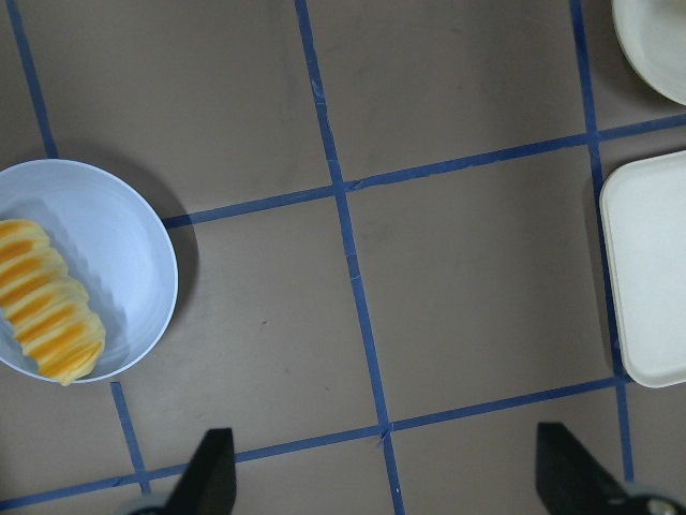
> Does the spot at [349, 276] fall at a range of less than 20 cm from the camera? Reply YES or NO.
NO
> Does the bread @ [43, 313] fall at a range of less than 90 cm from the camera? Reply YES or NO.
YES
> Does the spot at [78, 39] fall at a range of less than 70 cm from the camera? Reply YES or NO.
YES
> Does the spot at [54, 224] fall at a range of less than 90 cm from the camera? Reply YES or NO.
YES
> Does the spot at [286, 459] fall at a range of less than 110 cm from the camera? Reply YES or NO.
YES
> Does the spot at [339, 207] fall at a range of less than 90 cm from the camera? Reply YES or NO.
YES
